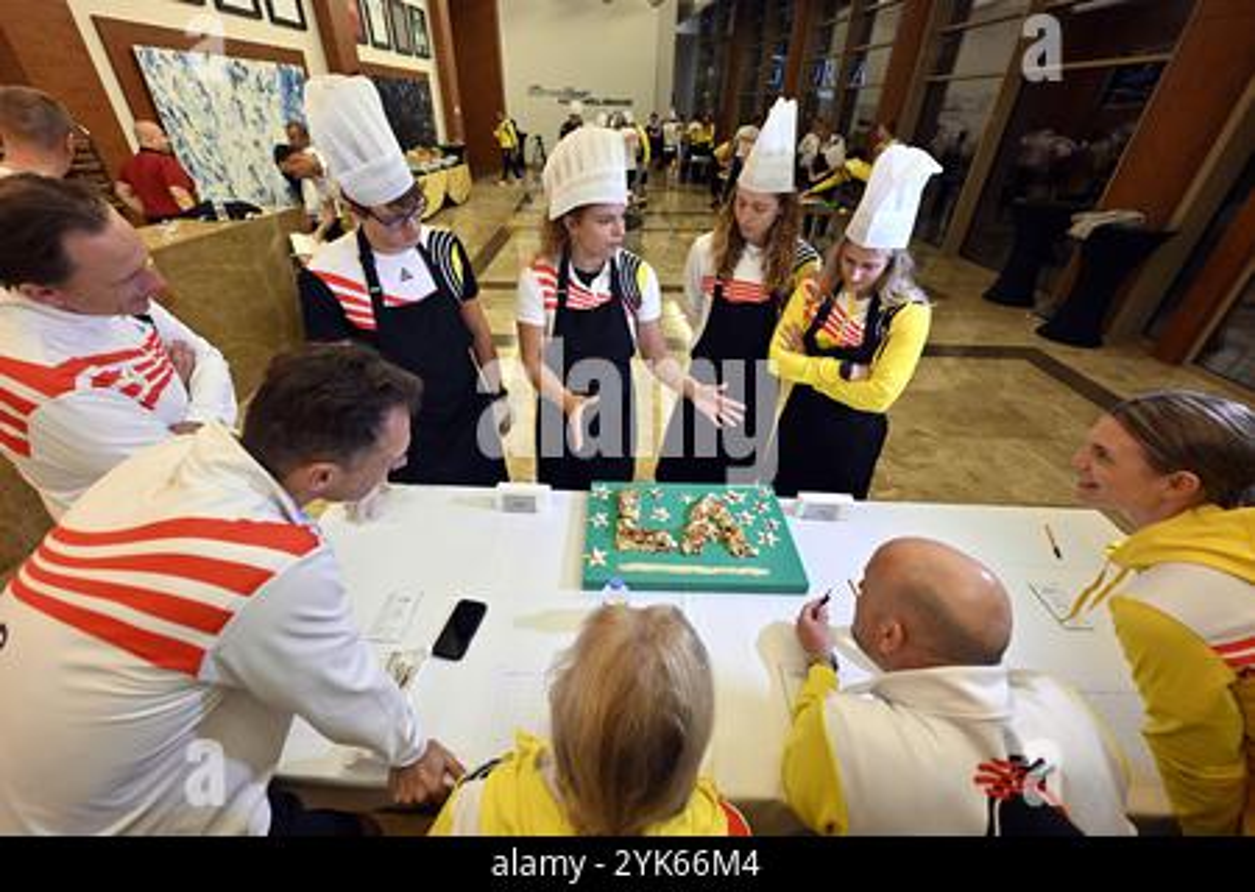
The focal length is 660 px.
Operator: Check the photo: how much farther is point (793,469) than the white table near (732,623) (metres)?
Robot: 0.85
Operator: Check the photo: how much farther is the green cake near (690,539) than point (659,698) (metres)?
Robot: 0.67
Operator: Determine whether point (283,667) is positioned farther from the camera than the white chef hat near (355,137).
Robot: no
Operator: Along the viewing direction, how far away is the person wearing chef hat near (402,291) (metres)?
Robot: 1.80
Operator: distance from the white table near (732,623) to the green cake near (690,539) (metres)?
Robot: 0.23
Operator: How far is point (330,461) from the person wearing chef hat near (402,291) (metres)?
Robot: 0.85
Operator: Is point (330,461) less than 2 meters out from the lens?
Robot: yes
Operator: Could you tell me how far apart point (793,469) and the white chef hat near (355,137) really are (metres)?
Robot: 1.63
